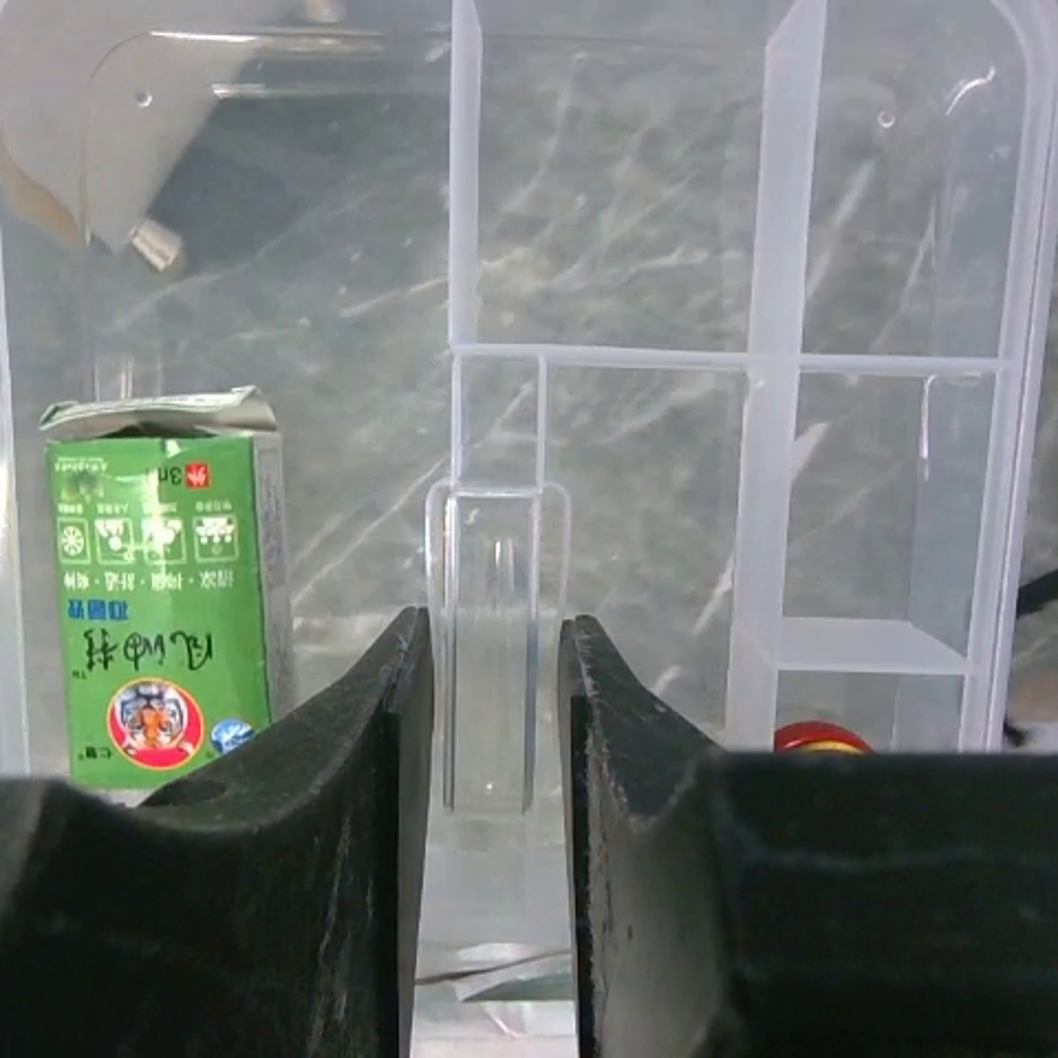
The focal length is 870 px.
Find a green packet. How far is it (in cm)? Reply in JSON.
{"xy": [166, 483], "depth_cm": 12.8}
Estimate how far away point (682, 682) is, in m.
0.340
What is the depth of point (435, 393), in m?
0.358
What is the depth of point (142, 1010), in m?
0.044
